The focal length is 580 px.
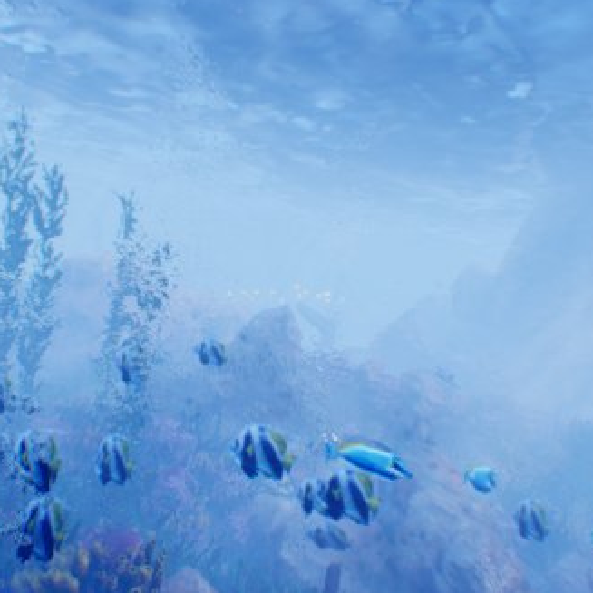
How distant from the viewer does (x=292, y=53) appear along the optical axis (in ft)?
59.1

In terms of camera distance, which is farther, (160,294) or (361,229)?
(361,229)

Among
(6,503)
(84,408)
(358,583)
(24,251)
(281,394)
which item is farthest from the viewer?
(281,394)

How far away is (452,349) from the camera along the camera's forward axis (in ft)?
113

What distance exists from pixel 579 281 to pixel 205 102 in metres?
20.4

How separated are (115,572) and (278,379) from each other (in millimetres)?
12789

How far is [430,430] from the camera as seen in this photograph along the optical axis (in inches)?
811

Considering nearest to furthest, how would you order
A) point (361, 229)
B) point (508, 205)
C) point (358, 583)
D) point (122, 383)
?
point (358, 583)
point (122, 383)
point (508, 205)
point (361, 229)

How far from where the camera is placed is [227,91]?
74.5 feet

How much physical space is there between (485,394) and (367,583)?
53.7ft

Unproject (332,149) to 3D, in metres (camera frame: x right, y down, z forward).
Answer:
(1.73, -7.65, 30.08)

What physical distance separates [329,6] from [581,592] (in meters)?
14.7

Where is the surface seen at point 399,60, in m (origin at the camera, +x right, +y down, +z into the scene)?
(3.01, -7.11, 17.57)

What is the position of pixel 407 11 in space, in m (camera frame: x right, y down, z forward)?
(2.66, -7.08, 14.48)

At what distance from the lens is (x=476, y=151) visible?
26679 mm

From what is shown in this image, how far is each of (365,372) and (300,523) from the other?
8.59 m

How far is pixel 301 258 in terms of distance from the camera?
6623 cm

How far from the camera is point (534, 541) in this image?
48.7 feet

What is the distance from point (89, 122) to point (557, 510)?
1126 inches

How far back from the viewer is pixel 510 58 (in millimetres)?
16504

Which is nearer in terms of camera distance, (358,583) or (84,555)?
(84,555)

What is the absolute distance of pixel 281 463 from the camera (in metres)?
6.22

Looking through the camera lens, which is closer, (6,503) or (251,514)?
(6,503)
